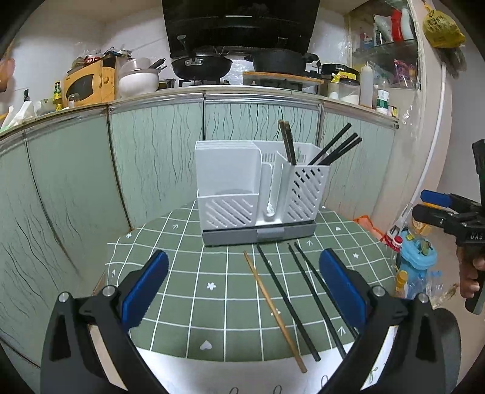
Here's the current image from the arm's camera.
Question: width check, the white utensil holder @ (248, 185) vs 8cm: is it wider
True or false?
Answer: true

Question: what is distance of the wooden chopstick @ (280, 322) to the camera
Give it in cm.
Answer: 22.0cm

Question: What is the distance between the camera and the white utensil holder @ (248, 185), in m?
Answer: 0.323m

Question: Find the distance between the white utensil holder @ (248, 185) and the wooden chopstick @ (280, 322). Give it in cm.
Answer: 22.8cm

